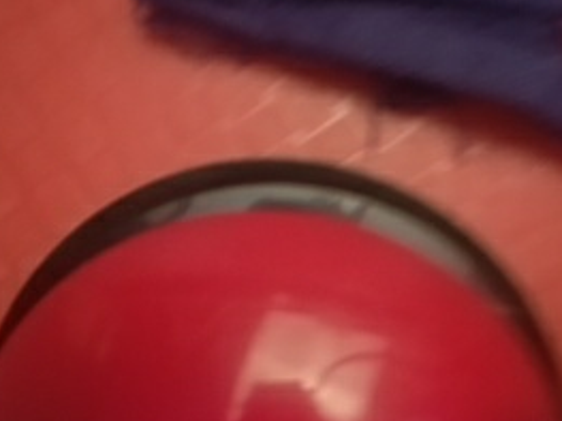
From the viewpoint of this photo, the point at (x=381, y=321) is 74 mm away.
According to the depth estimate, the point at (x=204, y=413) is 72 mm from the camera.
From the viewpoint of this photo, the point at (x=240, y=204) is 83 mm away.
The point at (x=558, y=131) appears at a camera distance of 100 mm.
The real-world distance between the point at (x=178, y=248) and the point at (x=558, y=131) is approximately 59 mm.
